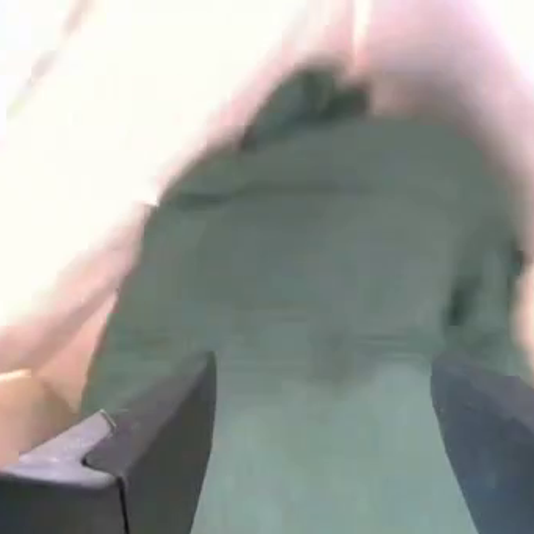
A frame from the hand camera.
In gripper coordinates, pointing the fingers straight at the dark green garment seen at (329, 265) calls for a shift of 1.2 cm to the right and 2.2 cm down.
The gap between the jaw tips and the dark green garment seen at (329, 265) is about 14.9 cm.
